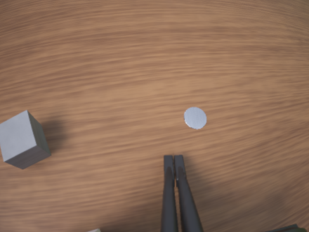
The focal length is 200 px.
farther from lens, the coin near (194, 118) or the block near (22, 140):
the coin
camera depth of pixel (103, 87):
192 mm
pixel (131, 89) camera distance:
195 mm
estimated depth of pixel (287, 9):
339 mm
